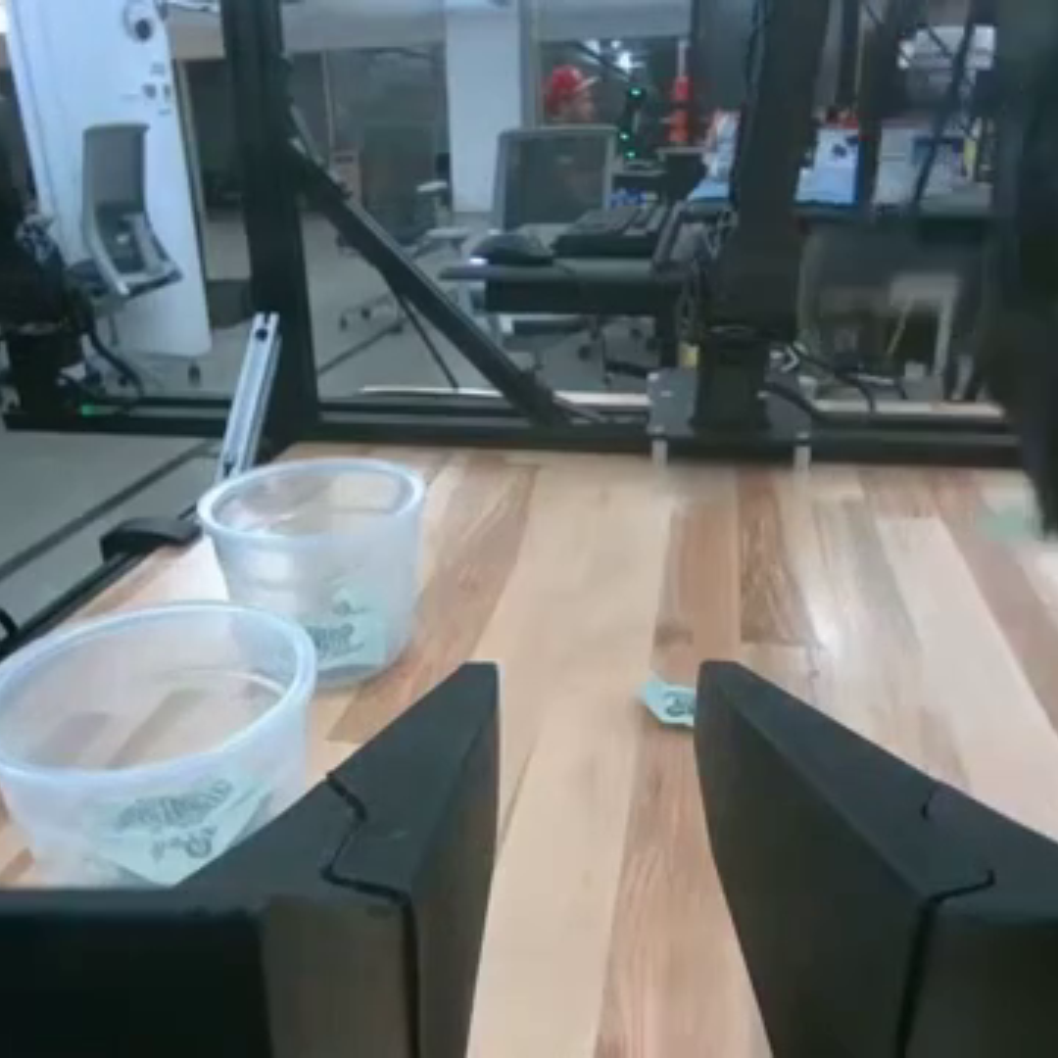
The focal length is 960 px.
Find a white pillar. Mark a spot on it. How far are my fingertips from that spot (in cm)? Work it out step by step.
Where the fingertips would meet: pixel (599, 695), depth: about 10.9 cm
White pillar: pixel (489, 92), depth: about 382.2 cm
Ahead = object depth - fingertip depth = 382.2 - 10.9 = 371.3 cm
Right of the fingertips: about -8.2 cm
Down from the fingertips: about -179.0 cm
Total distance = sqrt(ahead^2 + right^2 + down^2) = sqrt(371.3^2 + (-8.2)^2 + (-179.0)^2) = 412.3 cm
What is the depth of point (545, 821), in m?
0.364
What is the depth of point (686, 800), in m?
0.373
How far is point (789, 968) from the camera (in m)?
0.078
